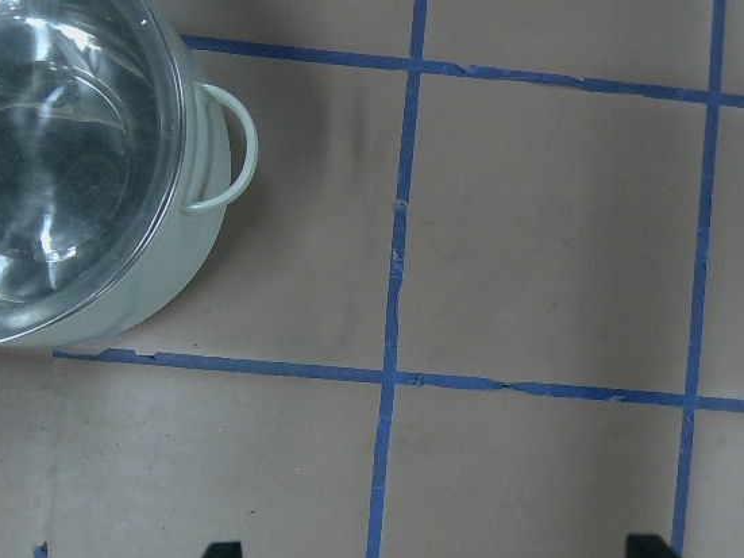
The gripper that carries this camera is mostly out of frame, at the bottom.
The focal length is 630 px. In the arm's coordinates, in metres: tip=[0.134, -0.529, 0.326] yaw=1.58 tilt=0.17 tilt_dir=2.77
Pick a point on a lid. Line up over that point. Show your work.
Lid: at (66, 127)
Where the gripper would land: (378, 425)
Offset right in the image ≈ -0.189 m
Offset up in the image ≈ 0.193 m
Image right, in the arm's axes = (cos(yaw), sin(yaw)) = (cos(1.58), sin(1.58)) = (-0.009, 1.000)
Image up, in the arm's axes = (-sin(yaw), cos(yaw)) = (-1.000, -0.009)
Move = offset right * image right + offset up * image up = -0.189 * (-0.009, 1.000) + 0.193 * (-1.000, -0.009) = (-0.191, -0.191) m
Target = tip + move = (0.134, -0.529) + (-0.191, -0.191) = (-0.057, -0.720) m
Length of the move = sqrt((-0.191)^2 + (-0.191)^2) = 0.270 m
Lined up to begin with (within 0.02 m)? 0.270 >= 0.02, so no
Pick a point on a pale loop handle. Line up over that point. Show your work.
Pale loop handle: at (228, 102)
Where the gripper would land: (378, 425)
Offset right in the image ≈ -0.086 m
Offset up in the image ≈ 0.195 m
Image right, in the arm's axes = (cos(yaw), sin(yaw)) = (cos(1.58), sin(1.58)) = (-0.009, 1.000)
Image up, in the arm's axes = (-sin(yaw), cos(yaw)) = (-1.000, -0.009)
Move = offset right * image right + offset up * image up = -0.086 * (-0.009, 1.000) + 0.195 * (-1.000, -0.009) = (-0.194, -0.088) m
Target = tip + move = (0.134, -0.529) + (-0.194, -0.088) = (-0.060, -0.617) m
Length of the move = sqrt((-0.194)^2 + (-0.088)^2) = 0.213 m
Lined up to begin with (within 0.02 m)? 0.213 >= 0.02, so no
